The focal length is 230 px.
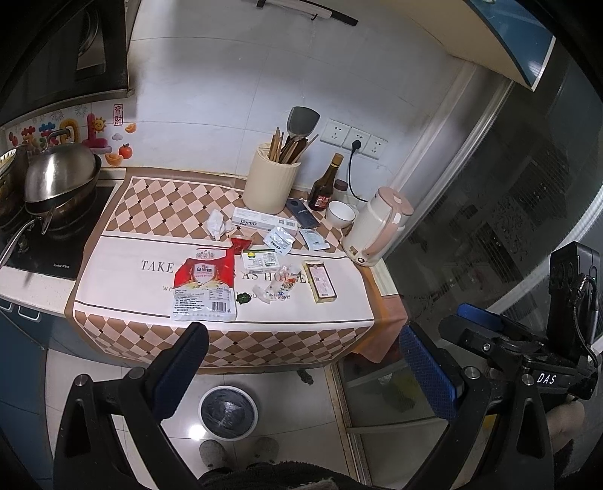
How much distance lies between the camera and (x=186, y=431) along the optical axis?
2.428 ft

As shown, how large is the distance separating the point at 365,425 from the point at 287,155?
1.290 metres

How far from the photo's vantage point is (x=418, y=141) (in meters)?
0.778

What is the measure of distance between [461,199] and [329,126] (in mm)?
539

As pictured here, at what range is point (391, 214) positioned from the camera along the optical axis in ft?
2.072

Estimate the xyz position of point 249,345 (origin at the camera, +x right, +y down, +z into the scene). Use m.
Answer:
(-0.146, 0.240, 0.551)

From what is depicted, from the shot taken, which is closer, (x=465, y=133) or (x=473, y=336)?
(x=473, y=336)

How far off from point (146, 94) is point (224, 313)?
0.721m

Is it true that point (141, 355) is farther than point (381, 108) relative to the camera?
No

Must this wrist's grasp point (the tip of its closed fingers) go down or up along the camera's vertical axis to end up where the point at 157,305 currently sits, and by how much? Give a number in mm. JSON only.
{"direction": "down", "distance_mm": 88}

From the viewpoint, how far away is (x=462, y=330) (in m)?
0.148

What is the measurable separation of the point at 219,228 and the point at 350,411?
1.179 meters

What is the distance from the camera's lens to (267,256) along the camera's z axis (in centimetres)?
66.9

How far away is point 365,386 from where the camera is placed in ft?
3.271

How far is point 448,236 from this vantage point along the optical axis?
71.3 centimetres

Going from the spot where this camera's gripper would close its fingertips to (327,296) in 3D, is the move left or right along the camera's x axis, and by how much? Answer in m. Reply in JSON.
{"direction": "right", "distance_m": 0.066}

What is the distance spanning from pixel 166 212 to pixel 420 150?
0.938 m

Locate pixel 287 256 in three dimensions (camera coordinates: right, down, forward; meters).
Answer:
(-0.053, 0.008, 0.701)

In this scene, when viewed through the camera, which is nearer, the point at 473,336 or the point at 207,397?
the point at 473,336

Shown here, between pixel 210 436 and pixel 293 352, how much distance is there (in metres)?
0.728

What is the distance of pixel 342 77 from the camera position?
0.572 m

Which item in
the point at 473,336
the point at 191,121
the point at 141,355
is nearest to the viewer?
the point at 473,336

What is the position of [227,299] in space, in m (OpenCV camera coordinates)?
(-0.192, 0.112, 0.534)

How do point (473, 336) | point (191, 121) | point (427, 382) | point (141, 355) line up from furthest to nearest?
point (191, 121)
point (141, 355)
point (473, 336)
point (427, 382)

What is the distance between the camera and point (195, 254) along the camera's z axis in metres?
0.580

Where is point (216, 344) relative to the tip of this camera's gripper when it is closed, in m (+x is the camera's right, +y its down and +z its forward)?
(-0.221, 0.190, 0.377)

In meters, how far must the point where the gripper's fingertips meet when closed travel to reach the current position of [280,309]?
0.461
